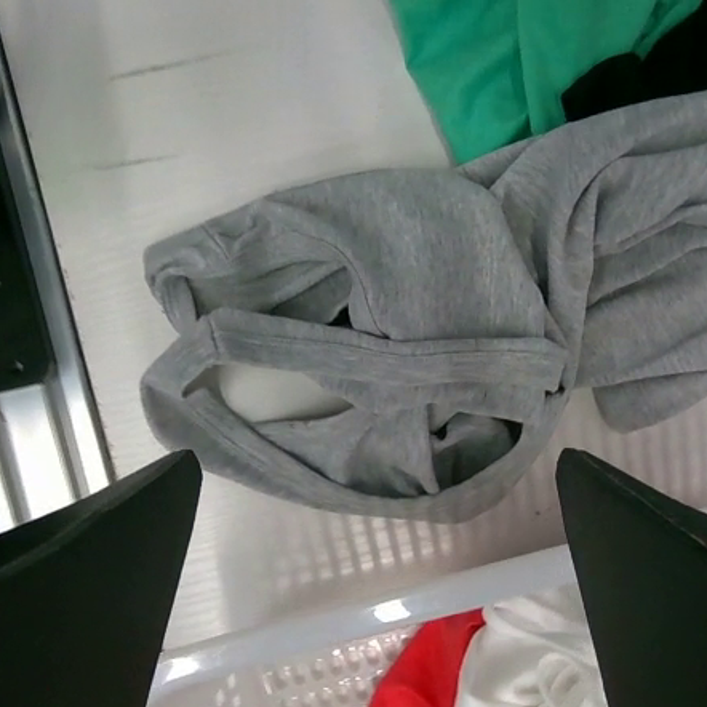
- The smooth plastic basket at 315,691 on the left side of the tool?
= Yep.
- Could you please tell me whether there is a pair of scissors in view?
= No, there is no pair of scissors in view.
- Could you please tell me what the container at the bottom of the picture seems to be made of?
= White plastic
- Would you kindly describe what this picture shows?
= A crumpled grey garment lies on a white surface between two dark gripper fingers, with green and black fabric at the top right and a white plastic basket holding red and white fabric at the bottom.
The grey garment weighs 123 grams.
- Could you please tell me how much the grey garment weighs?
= The grey garment weighs 123 grams.
